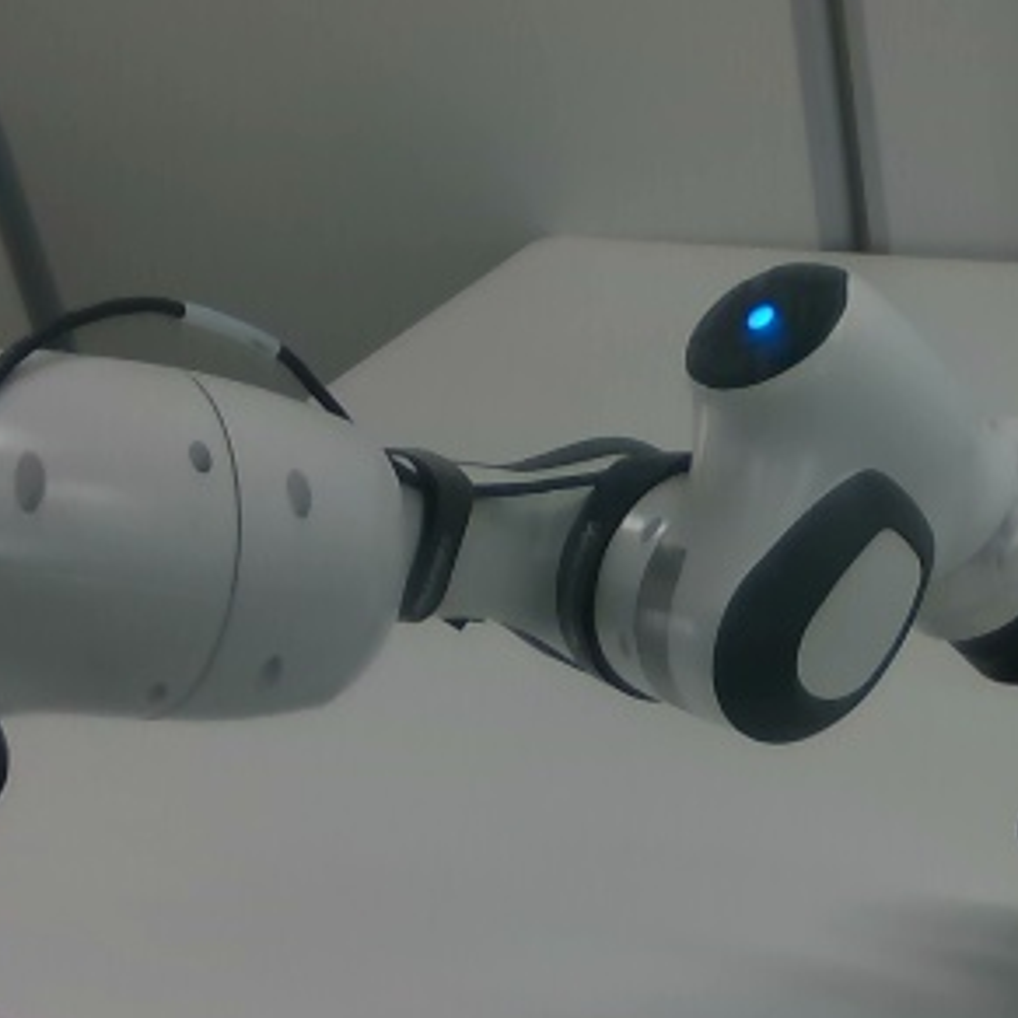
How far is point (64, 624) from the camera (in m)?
0.600
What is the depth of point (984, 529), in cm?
86.4
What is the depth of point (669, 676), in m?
0.820
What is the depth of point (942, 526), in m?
0.852
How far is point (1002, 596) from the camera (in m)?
0.889
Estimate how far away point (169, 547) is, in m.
0.611
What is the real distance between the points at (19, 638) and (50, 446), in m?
0.054
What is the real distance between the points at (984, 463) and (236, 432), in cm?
33.2
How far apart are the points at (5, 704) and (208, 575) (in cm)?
6.8
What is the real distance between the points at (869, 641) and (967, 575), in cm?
7.6
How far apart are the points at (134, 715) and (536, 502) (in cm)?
24.3
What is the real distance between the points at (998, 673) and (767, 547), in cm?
18.8
